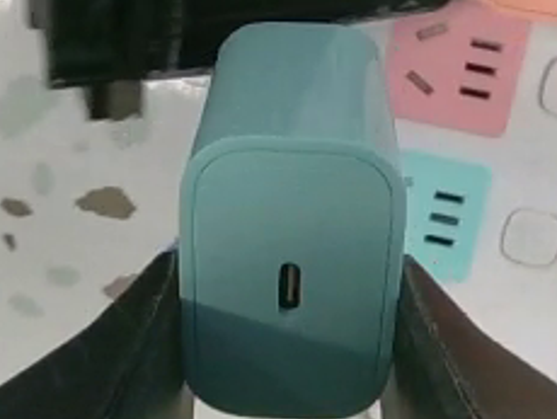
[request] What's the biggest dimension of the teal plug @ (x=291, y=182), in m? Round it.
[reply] 0.06 m, roughly.
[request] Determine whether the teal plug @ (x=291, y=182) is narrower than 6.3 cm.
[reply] Yes.
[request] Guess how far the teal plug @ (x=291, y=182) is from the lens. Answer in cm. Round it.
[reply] Estimated at 11 cm.
